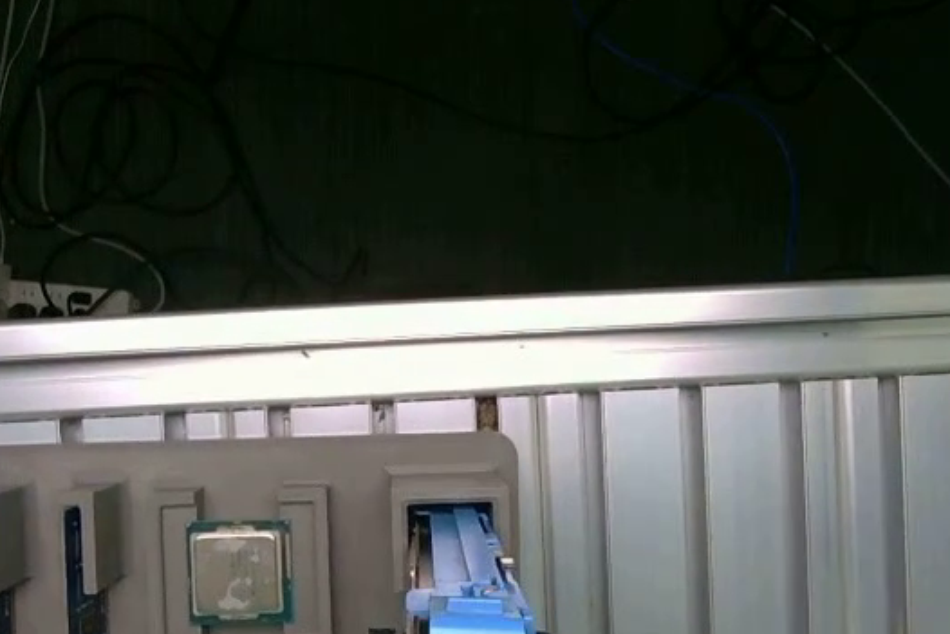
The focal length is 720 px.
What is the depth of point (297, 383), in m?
0.27
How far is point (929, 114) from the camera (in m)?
1.12
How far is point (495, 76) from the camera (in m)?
1.10
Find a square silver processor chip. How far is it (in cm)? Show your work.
Position in the image: (237, 560)
Opposite edges: (234, 525), (239, 621)
Size in pixels = sqrt((239 - 234)^2 + (621 - 525)^2) = 96 px
Physical size: about 3.5 cm
Depth = focal length * physical size / size in pixels = 720 * 3.5 / 96 = 26.2 cm
